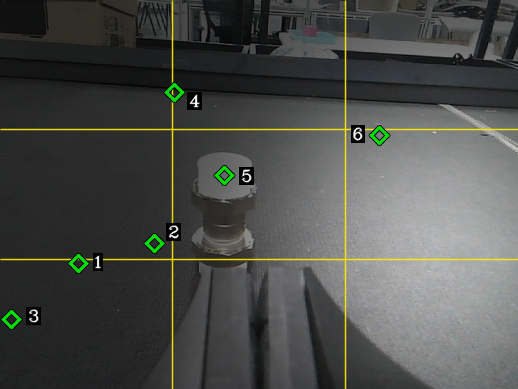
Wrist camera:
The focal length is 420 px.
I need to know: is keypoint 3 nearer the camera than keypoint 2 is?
yes

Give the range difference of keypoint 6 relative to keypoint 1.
13.4 inches

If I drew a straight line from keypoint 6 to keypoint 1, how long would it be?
20.2 inches

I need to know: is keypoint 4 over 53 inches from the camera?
no

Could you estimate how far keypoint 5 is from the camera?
11.4 inches

